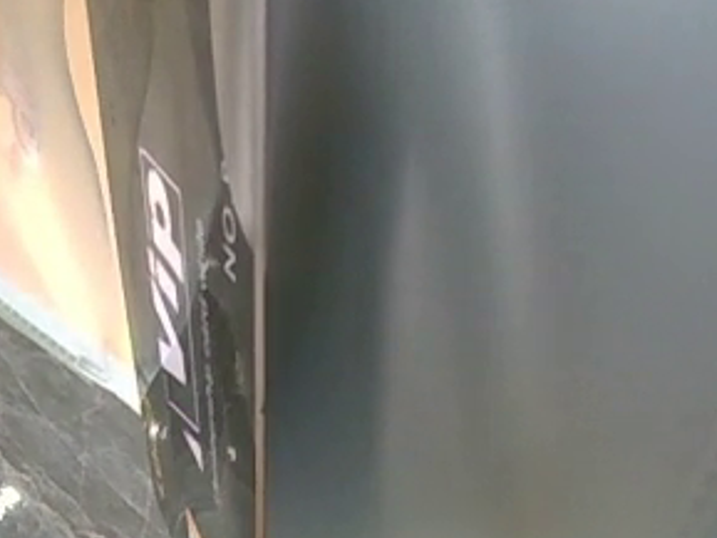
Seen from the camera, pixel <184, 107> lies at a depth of 9.3cm.
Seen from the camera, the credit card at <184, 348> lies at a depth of 10.1cm.
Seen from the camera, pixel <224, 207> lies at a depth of 8.8cm.
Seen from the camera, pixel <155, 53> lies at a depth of 9.8cm.
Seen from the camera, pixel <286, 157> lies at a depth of 10.7cm.
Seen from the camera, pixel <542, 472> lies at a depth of 10.2cm.
